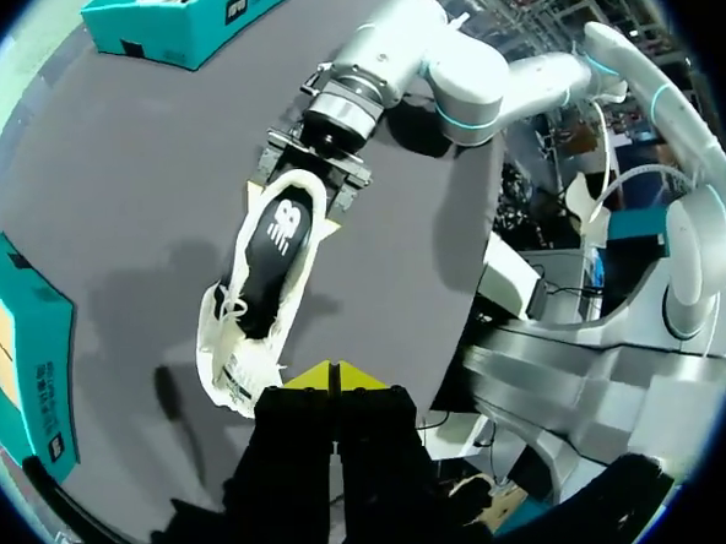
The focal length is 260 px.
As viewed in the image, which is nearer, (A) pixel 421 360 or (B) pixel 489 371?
(A) pixel 421 360

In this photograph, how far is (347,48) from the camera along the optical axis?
21.4cm

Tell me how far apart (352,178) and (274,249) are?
0.119 meters

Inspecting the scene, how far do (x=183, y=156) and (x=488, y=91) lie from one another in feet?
1.281

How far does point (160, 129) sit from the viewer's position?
0.239 metres

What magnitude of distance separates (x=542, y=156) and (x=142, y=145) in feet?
9.217

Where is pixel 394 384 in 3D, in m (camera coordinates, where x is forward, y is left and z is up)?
(0.394, -0.053, -0.182)

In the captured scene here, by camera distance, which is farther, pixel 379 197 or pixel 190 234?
pixel 379 197

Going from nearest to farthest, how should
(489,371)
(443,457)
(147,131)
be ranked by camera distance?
(147,131) → (489,371) → (443,457)

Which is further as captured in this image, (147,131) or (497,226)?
(497,226)

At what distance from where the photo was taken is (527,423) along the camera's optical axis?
0.500 meters

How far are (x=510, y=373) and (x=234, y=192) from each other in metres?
0.741

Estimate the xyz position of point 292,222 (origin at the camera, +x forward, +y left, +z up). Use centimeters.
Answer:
(28.1, 7.9, 5.6)

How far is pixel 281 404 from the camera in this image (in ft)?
0.244

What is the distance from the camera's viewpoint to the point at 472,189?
0.459 m

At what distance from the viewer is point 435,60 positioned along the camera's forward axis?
220 millimetres

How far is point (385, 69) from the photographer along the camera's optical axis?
21.7 cm

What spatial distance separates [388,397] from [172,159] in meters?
0.368

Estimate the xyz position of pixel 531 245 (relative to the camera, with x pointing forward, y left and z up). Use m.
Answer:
(1.399, -1.078, 0.162)

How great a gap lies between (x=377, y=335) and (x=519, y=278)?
0.755 m

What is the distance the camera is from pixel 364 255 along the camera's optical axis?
37.0 centimetres

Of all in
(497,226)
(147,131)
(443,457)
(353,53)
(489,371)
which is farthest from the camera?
(497,226)

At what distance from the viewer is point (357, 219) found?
0.364 m
